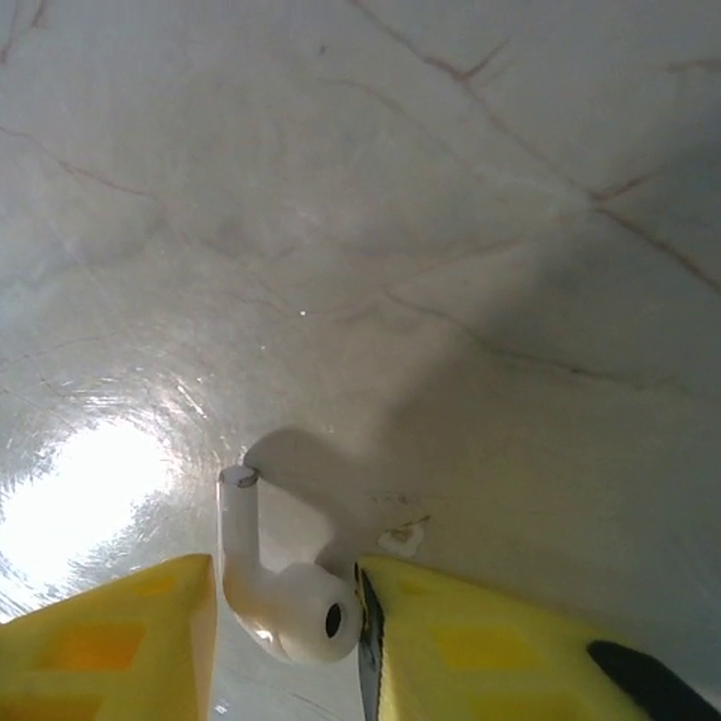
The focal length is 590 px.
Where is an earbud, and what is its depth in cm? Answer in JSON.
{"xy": [301, 612], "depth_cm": 8.6}
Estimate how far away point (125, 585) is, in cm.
7.9
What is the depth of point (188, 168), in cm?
6.7
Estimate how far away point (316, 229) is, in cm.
6.3
